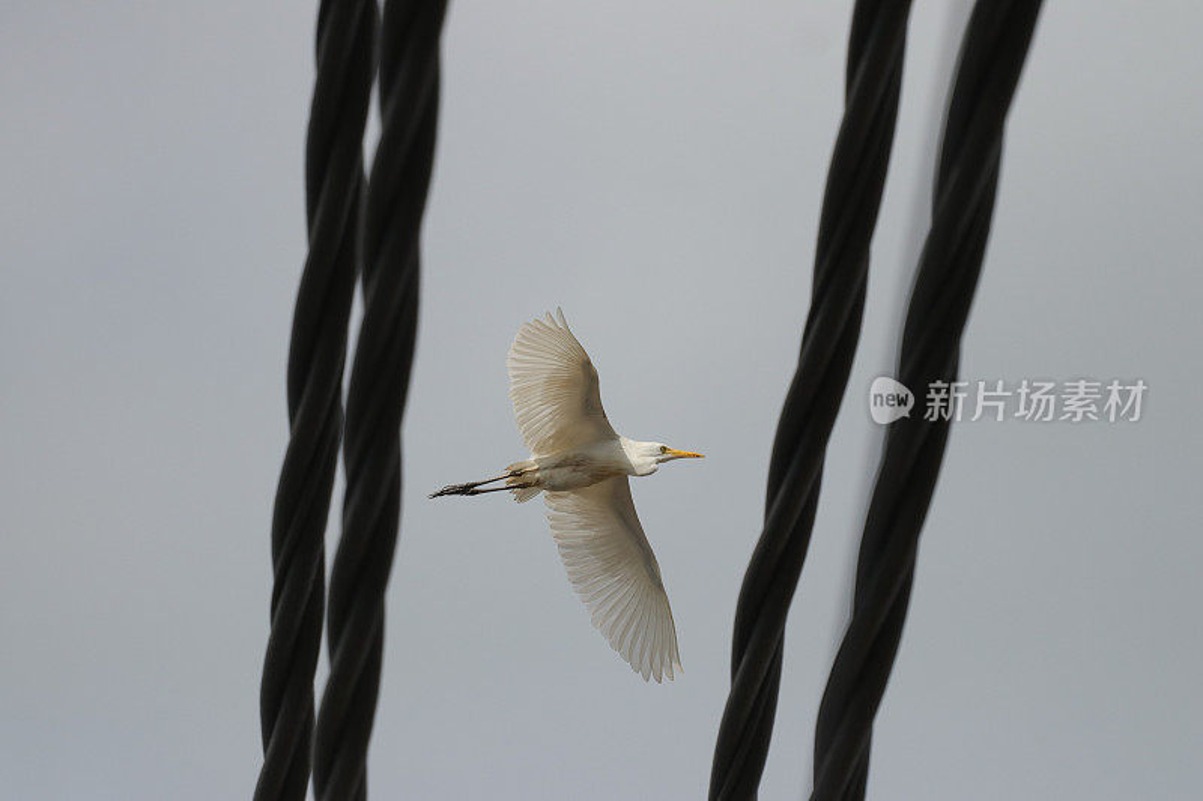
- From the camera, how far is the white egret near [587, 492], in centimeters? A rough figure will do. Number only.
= 430
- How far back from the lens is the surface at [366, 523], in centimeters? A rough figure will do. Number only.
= 191
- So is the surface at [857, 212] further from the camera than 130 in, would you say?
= Nope.
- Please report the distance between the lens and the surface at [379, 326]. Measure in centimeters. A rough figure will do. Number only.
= 190
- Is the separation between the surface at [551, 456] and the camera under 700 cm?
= Yep.
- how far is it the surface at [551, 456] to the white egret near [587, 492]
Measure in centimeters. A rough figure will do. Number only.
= 12
